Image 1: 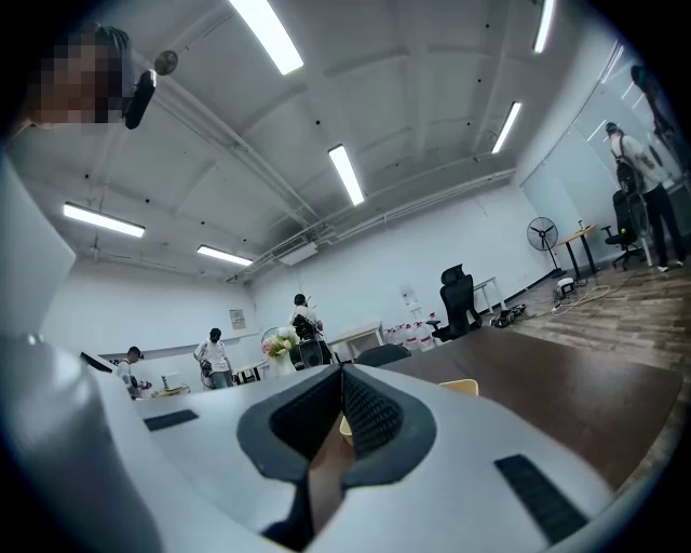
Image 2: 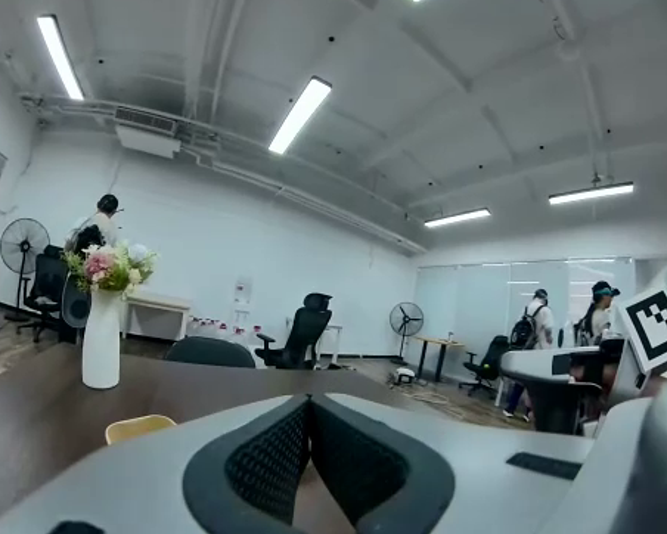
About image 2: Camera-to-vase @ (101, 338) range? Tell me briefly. I'd say 0.31 m.
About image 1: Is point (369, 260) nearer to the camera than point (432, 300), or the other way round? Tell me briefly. Point (432, 300) is nearer the lens.
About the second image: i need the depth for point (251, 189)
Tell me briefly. 3.43 m, roughly.
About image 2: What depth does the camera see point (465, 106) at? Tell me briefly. About 2.22 m from the camera.
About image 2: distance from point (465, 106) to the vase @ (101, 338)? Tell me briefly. Close to 3.50 m.
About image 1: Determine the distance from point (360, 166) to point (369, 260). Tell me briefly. Approximately 1.94 m.
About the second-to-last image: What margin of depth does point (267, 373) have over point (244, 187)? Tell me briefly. Something like 1.68 m.
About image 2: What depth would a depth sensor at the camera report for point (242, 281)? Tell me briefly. Point (242, 281) sits about 3.18 m away.
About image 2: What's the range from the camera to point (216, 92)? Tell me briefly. It's 2.07 m away.
